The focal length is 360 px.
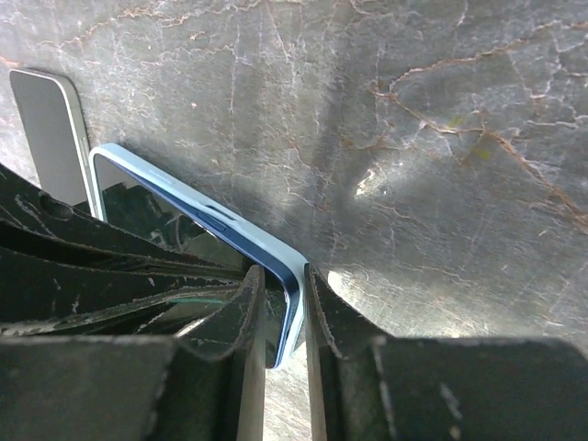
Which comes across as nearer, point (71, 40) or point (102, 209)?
point (71, 40)

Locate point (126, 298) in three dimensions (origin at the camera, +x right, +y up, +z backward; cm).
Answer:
(-4.7, -2.2, -10.1)

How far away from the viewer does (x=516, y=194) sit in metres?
0.100

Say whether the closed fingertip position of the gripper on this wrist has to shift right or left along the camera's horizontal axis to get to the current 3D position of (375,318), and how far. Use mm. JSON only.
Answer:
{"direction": "right", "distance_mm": 36}

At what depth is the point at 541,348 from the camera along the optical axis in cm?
3.4

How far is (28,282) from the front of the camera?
0.261 ft

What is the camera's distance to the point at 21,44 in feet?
0.737

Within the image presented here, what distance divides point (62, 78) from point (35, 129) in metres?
0.059

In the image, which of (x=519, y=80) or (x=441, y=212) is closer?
(x=519, y=80)

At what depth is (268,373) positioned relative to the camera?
214 millimetres

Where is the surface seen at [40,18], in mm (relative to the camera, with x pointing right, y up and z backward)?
(-142, 114, -201)

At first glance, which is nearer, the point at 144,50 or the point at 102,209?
the point at 144,50

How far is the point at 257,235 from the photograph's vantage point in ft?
0.525

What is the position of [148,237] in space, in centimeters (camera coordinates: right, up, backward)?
(-8.2, -0.9, -20.5)

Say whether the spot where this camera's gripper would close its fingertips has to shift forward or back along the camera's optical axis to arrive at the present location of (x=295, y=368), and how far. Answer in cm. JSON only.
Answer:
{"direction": "forward", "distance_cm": 4.6}

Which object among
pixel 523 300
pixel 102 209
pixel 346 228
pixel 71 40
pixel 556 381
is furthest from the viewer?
pixel 102 209

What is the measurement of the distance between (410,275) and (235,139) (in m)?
0.089

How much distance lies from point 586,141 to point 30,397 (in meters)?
0.116

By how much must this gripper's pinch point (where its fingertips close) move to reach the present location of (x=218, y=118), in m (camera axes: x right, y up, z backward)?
(-0.030, 0.065, -0.005)

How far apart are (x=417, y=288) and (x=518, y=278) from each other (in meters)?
0.033

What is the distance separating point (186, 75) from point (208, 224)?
0.065 m

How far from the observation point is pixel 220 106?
0.150 m

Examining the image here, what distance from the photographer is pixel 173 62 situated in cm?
15.6

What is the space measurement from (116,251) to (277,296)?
6.9cm

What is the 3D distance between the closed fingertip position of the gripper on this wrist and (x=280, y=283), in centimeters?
0.6

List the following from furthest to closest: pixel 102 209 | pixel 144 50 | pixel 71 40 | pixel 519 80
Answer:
1. pixel 102 209
2. pixel 71 40
3. pixel 144 50
4. pixel 519 80

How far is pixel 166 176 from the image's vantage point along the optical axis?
0.185m
